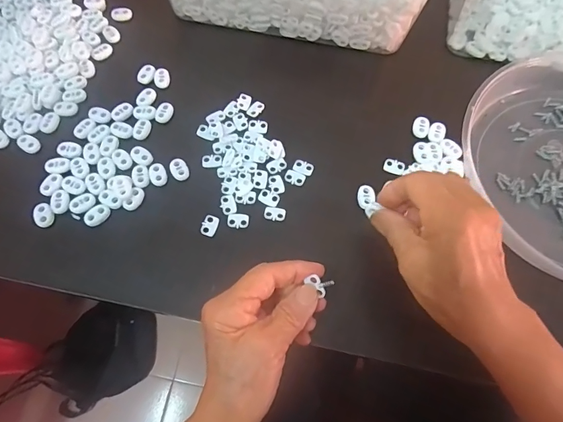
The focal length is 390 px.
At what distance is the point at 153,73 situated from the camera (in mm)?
398

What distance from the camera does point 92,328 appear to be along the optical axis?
0.996 m

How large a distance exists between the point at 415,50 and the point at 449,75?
0.150 feet

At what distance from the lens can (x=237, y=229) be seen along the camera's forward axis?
0.339 m

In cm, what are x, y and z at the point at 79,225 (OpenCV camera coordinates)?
(-17.7, 1.3, 33.4)

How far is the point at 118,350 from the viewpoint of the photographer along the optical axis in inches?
38.30

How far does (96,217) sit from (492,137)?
379 mm

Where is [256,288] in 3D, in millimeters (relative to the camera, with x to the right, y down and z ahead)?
(-17, 51, 256)

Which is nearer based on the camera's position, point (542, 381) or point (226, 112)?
point (542, 381)

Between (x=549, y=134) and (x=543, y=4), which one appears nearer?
(x=549, y=134)

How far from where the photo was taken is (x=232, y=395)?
234 mm

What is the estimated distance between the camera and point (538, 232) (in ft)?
1.133

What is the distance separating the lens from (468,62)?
1.390 feet

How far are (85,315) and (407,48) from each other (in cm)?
98.4

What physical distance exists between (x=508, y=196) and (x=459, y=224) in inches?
6.38

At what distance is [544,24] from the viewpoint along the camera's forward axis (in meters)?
0.423

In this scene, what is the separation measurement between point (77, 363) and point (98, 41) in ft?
2.812

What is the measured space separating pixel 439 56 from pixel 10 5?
19.07 inches

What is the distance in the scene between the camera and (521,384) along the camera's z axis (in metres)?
0.230

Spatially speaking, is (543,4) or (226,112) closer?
(226,112)

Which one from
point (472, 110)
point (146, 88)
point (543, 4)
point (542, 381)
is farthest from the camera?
point (543, 4)

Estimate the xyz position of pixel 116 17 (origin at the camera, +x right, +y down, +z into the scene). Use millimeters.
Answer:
(-186, -216, 430)

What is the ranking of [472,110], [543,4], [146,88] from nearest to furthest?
[472,110] < [146,88] < [543,4]
